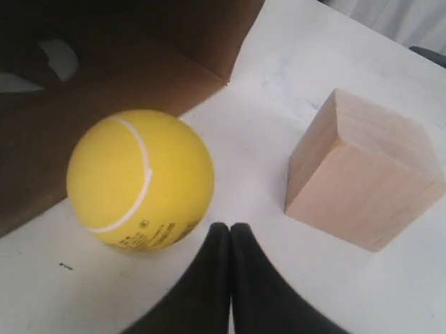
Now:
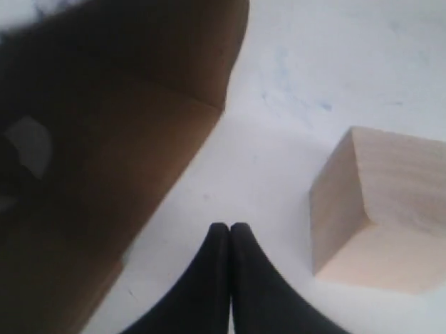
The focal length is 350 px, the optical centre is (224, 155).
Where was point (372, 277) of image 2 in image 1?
[334, 214]
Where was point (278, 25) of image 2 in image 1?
[284, 43]
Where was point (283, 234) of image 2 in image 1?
[262, 178]
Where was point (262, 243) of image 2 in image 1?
[242, 179]
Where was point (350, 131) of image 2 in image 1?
[334, 91]
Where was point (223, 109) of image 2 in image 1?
[227, 81]
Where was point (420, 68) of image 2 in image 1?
[401, 102]
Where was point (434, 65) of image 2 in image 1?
[413, 104]
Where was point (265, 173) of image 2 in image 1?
[254, 134]
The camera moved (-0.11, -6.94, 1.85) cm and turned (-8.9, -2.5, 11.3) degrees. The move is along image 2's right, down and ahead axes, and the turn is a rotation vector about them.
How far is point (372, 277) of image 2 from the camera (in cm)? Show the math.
Same point in image 1: (334, 214)
Lens distortion: small
Corrected for the turn = (334, 214) rotated by (8.9, 2.5, -11.3) degrees = (354, 136)
Shift in y = 136 - 277 = -141 px
Pixels from centre = 136 - 155 = -19 px
Depth = (focal length * move down - pixels from centre * move ahead) / shift = (350 * (-6.94) - (-19) * 1.85) / (-141) = (-2429 - (-35.15)) / (-141) = -2393.85 / (-141) = 17.0 cm
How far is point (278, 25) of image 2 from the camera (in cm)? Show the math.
Same point in image 1: (284, 43)
Lens distortion: small
Corrected for the turn = (284, 43) rotated by (8.9, 2.5, -11.3) degrees = (274, -34)
Shift in y = -34 - 25 = -59 px
Pixels from centre = -34 - 155 = -189 px
Depth = (focal length * move down - pixels from centre * move ahead) / shift = (350 * (-6.94) - (-189) * 1.85) / (-59) = (-2429 - (-349.65)) / (-59) = -2079.35 / (-59) = 35.2 cm
